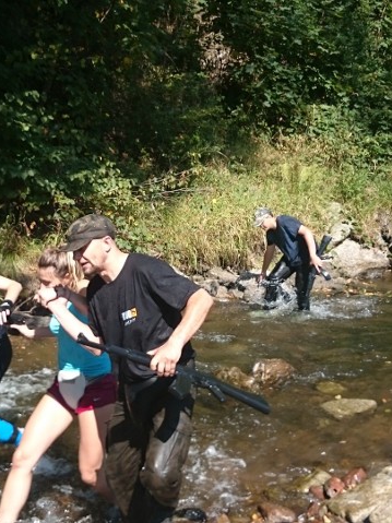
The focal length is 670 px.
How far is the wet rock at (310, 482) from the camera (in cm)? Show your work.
Edge pixels: (297, 492), (328, 472)
Actual span ≈ 27.3 cm
Span in pixels = √((328 - 297)² + (492 - 472)²) = 37 px
Distance from the camera = focal length × actual span / span in pixels = 670 × 27.3 / 37 = 494.4 cm
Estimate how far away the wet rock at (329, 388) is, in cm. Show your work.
Edge pixels: (315, 385), (345, 390)
Actual span ≈ 31.1 cm
Span in pixels = √((345 - 315)² + (390 - 385)²) = 30 px
Distance from the camera = focal length × actual span / span in pixels = 670 × 31.1 / 30 = 694.6 cm
